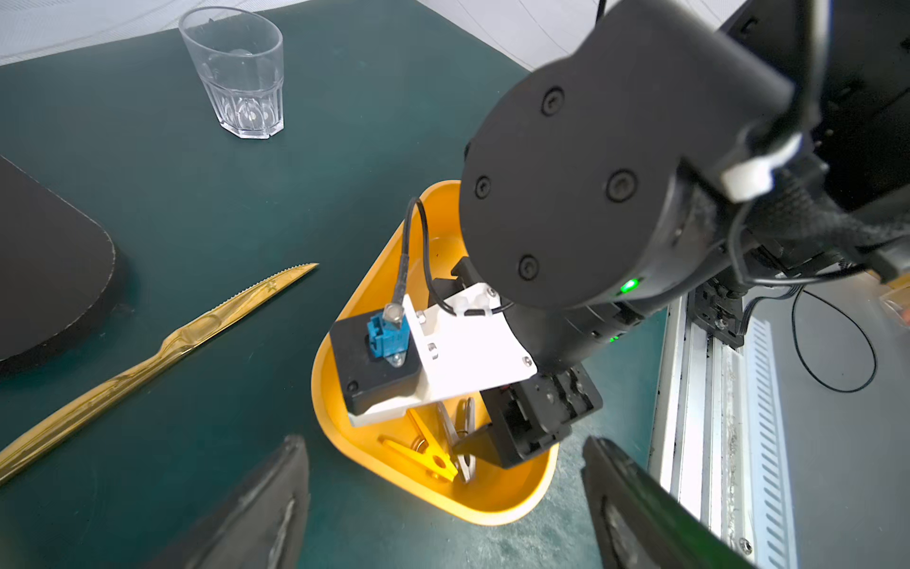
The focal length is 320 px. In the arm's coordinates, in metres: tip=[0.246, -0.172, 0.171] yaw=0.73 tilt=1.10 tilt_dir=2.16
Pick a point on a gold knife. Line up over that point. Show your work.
Gold knife: at (168, 347)
Spot straight below the gripper: (391, 491)
Offset right in the picture ≈ -0.165 m
Offset up in the picture ≈ 0.079 m
Picture right, in the arm's axes = (cos(yaw), sin(yaw)) = (cos(0.73), sin(0.73)) = (0.745, 0.667)
Picture up, in the arm's axes = (-sin(yaw), cos(yaw)) = (-0.667, 0.745)
Move = offset right × picture right + offset up × picture up = -0.165 × (0.745, 0.667) + 0.079 × (-0.667, 0.745) = (-0.176, -0.051) m
New position = tip + move = (0.246, -0.172) + (-0.176, -0.051) = (0.070, -0.223) m
Length of the move = √((-0.176)² + (-0.051)²) = 0.183 m
Lined up before moving (within 0.02 m)? 0.183 ≥ 0.02, so no
